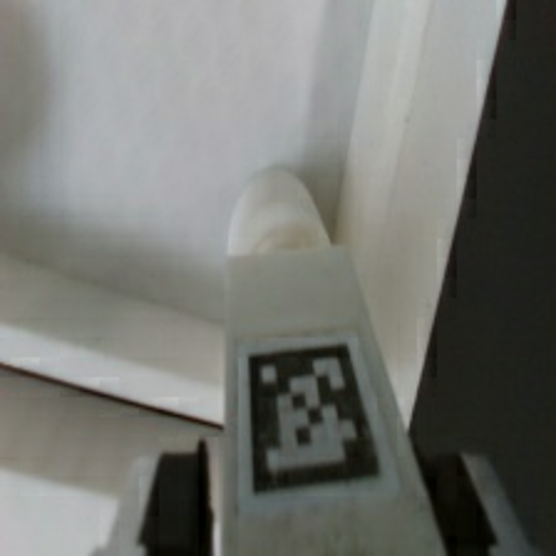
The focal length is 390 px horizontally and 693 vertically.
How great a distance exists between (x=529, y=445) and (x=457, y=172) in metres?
0.103

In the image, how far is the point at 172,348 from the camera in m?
0.130

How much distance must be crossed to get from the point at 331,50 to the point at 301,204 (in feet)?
0.095

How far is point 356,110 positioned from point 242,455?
8.2 cm

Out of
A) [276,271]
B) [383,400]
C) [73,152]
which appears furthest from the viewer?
[73,152]

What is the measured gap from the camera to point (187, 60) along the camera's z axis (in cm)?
12.2

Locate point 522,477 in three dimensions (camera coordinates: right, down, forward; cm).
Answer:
(10.7, 5.1, 17.5)

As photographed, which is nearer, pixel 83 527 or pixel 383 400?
pixel 383 400

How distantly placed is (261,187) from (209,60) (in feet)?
0.090

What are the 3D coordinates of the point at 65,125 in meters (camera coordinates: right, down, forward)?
(-0.066, -0.026, 0.121)

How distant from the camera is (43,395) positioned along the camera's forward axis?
0.132m

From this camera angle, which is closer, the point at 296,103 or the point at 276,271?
the point at 276,271

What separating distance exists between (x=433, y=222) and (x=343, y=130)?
34 millimetres

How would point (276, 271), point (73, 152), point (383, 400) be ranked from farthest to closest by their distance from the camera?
point (73, 152)
point (276, 271)
point (383, 400)

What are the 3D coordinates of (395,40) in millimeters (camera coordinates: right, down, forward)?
(32, -36, 110)

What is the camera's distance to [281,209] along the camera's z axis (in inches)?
4.91

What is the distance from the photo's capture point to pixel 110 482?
0.405ft

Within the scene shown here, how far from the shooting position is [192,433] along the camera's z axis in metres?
0.140

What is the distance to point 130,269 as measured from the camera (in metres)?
0.132

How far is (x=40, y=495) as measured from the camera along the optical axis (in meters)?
0.118

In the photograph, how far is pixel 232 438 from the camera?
73 millimetres

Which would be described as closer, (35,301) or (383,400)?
(383,400)

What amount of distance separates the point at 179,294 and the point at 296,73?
5.7 cm
